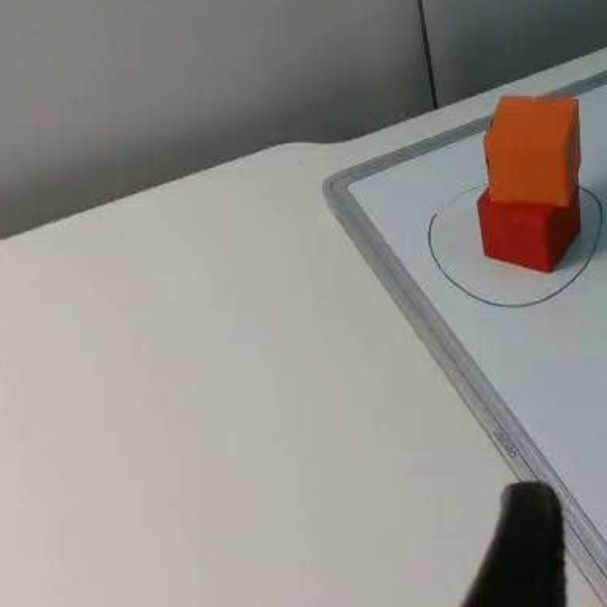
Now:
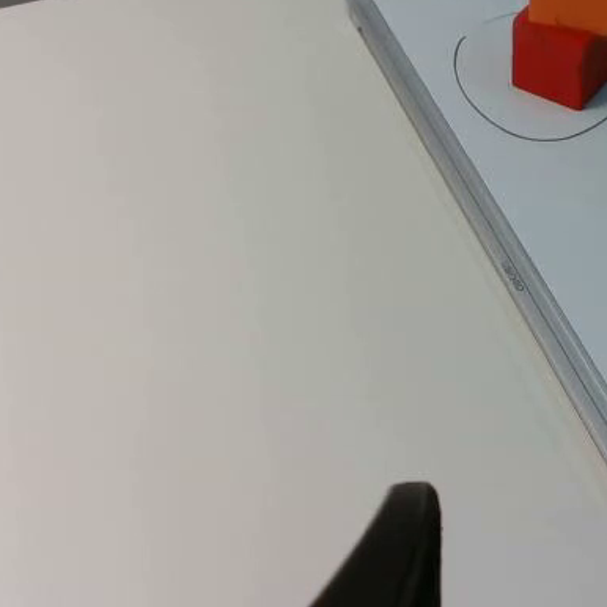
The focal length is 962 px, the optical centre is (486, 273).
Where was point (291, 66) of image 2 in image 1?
[279, 263]
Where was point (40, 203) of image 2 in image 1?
[56, 429]
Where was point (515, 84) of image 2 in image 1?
[487, 255]
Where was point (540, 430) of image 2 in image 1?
hidden
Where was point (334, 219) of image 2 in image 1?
[332, 408]
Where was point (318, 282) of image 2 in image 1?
[323, 473]
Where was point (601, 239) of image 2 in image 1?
[584, 397]
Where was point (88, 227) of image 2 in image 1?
[103, 447]
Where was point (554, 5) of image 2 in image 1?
[512, 186]
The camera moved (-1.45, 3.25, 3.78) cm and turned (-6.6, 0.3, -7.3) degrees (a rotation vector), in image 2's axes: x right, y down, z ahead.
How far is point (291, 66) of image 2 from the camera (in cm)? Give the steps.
Match in image 1: (279, 263)
Lens distortion: small
Corrected for the turn = (279, 263) rotated by (6.6, -0.3, 7.3) degrees = (282, 125)
Disparity in y = 125 - 66 = 59 px
Pixels from centre = 125 - 273 = -148 px
Depth = (focal length * move down - pixels from centre * move ahead) / disparity = (962 * 3.25 - (-148) * 3.78) / 59 = (3126.5 - (-559.44)) / 59 = 3685.94 / 59 = 62.5 cm
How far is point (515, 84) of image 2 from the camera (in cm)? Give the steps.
Match in image 1: (487, 255)
Lens distortion: small
Corrected for the turn = (487, 255) rotated by (6.6, -0.3, 7.3) degrees = (491, 144)
Disparity in y = 144 - 84 = 60 px
Pixels from centre = 144 - 273 = -129 px
Depth = (focal length * move down - pixels from centre * move ahead) / disparity = (962 * 3.25 - (-129) * 3.78) / 60 = (3126.5 - (-487.62)) / 60 = 3614.12 / 60 = 60.2 cm
